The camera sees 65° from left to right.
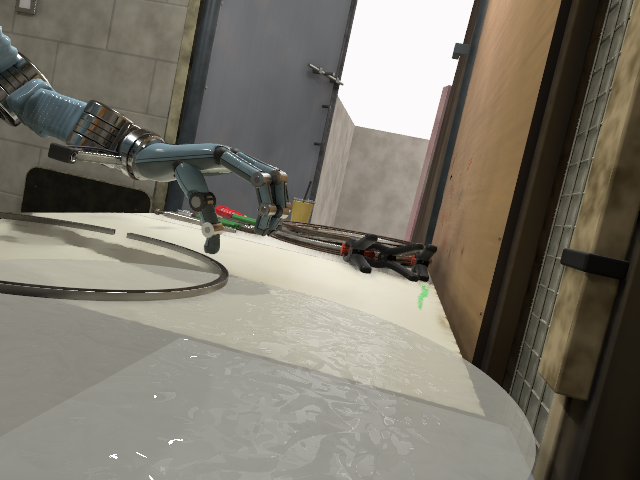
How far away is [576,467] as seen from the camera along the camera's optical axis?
283 millimetres

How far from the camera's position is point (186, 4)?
1.800 m

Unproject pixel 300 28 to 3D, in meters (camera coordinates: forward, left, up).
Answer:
(2.159, 0.083, 0.905)

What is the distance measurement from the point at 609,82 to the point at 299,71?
6.353ft

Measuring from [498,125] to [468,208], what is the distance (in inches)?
6.66

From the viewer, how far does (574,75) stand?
0.471 metres

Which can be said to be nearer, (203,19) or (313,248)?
(313,248)

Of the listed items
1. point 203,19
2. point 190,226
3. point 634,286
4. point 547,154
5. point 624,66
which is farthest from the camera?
point 203,19

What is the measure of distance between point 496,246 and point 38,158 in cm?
190.9

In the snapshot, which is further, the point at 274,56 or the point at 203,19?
the point at 274,56

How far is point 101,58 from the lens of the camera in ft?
6.118

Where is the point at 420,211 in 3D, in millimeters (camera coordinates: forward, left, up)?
(2598, -517, 147)

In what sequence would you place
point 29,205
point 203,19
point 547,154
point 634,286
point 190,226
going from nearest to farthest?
1. point 634,286
2. point 547,154
3. point 190,226
4. point 203,19
5. point 29,205

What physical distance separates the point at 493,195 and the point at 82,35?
1.803 metres

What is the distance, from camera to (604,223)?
0.278m

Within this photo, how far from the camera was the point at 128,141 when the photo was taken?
24.15 inches

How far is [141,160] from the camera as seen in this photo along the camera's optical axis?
0.604m

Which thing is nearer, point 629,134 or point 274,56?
point 629,134

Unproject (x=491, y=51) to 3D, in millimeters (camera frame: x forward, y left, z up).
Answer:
(1075, -365, 401)

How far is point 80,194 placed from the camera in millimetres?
1885

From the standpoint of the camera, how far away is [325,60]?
2.342m

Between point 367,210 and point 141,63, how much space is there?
9672 mm

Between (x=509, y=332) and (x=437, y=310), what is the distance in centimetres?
17.2
